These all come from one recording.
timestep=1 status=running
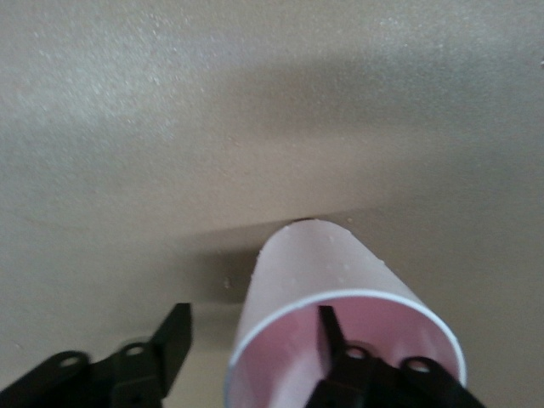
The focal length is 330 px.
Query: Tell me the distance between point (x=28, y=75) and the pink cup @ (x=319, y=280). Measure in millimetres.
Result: 155 mm
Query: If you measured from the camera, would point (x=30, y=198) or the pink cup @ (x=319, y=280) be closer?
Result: the pink cup @ (x=319, y=280)
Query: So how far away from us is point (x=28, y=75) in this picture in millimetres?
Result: 146 mm
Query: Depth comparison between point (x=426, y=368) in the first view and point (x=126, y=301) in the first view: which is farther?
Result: point (x=126, y=301) in the first view
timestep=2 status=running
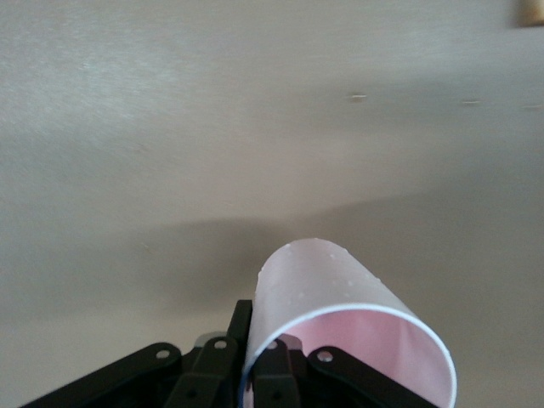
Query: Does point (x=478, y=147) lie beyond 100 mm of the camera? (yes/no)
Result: yes
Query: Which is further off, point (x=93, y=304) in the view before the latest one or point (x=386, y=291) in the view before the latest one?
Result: point (x=93, y=304) in the view before the latest one
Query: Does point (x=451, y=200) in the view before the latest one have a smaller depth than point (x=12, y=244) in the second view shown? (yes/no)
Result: yes
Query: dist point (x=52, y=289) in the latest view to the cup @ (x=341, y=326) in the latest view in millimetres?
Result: 231 mm
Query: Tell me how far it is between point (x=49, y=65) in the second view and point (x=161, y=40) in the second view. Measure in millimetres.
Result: 75 mm
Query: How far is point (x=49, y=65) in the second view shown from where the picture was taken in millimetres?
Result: 210 mm
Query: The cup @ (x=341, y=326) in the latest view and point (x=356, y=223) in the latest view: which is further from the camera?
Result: point (x=356, y=223) in the latest view
